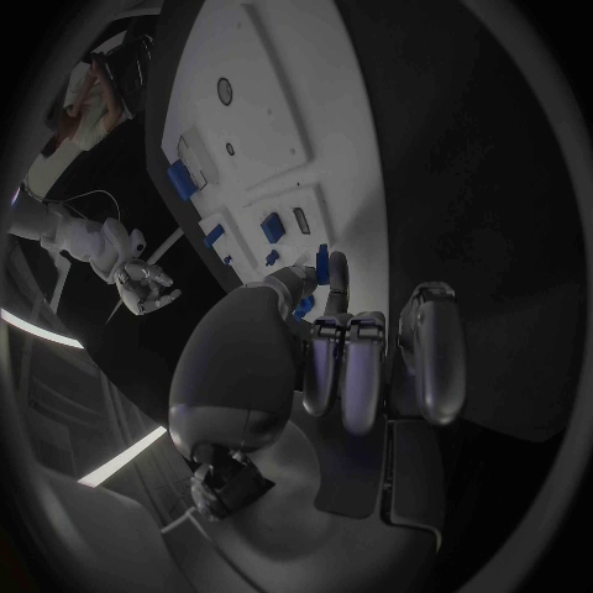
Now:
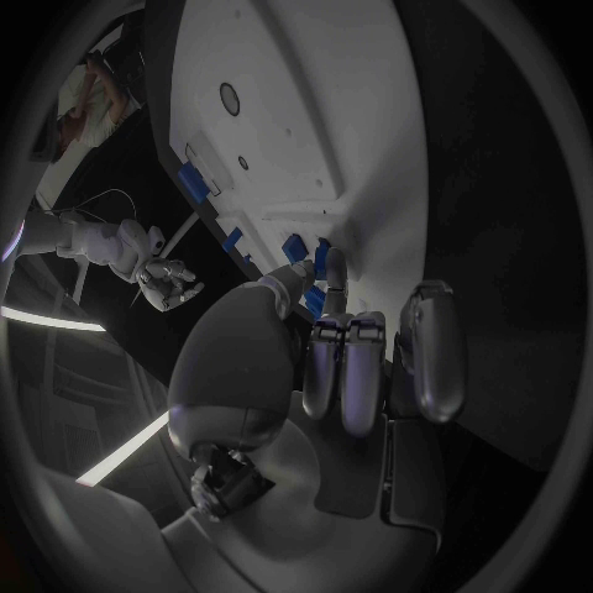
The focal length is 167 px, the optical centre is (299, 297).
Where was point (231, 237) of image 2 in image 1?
[210, 236]
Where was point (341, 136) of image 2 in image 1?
[310, 112]
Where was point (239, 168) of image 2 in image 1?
[225, 157]
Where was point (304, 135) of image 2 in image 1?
[281, 112]
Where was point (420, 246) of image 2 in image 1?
[380, 193]
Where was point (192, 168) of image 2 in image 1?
[181, 166]
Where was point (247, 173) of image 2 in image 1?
[233, 159]
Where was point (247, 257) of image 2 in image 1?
[227, 259]
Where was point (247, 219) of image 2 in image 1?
[229, 214]
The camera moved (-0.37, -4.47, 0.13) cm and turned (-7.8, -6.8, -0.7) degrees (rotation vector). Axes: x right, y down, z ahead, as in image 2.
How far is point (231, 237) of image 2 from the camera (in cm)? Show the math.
In image 1: (210, 236)
Lens distortion: too large to triangulate
Depth ~ 24.4 cm
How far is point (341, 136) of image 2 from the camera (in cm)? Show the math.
In image 1: (310, 112)
Lens distortion: too large to triangulate
Depth ~ 6.9 cm
